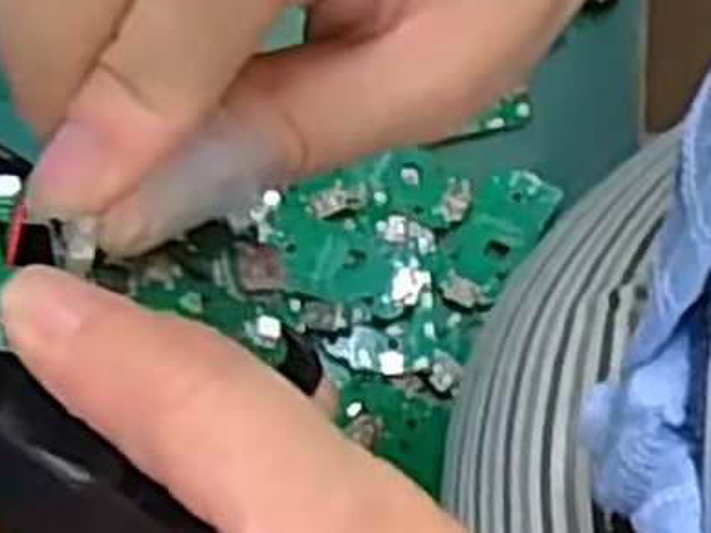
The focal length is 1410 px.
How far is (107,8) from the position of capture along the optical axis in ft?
0.59

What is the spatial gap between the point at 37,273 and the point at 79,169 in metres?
0.01

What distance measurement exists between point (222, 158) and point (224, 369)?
36 mm

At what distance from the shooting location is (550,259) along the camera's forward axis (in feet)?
1.31

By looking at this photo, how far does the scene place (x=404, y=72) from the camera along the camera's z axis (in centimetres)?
21.0

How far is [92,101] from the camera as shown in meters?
0.18

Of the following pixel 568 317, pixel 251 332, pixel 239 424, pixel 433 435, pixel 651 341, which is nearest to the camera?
pixel 239 424

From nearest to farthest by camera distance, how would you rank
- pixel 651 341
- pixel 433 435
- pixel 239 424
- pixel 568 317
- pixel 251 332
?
pixel 239 424 → pixel 251 332 → pixel 651 341 → pixel 568 317 → pixel 433 435

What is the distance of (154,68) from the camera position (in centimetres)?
18.0

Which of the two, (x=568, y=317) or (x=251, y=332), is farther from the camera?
(x=568, y=317)

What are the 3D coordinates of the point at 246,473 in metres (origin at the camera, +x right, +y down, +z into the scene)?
(-0.013, 0.025, 0.168)

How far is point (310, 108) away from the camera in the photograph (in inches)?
8.03

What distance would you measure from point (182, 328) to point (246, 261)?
1.18 inches

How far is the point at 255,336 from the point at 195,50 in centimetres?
4.5

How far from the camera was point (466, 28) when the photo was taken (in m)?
0.21

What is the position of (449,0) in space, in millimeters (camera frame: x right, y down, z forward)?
(14, -40, 210)

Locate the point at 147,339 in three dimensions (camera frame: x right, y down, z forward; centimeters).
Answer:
(-2.6, 0.9, 17.7)

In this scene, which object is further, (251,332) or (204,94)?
(251,332)

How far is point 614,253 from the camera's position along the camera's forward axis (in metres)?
0.37

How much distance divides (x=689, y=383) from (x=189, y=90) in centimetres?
14.4

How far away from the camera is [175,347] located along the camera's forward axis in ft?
0.58

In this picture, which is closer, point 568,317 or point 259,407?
point 259,407
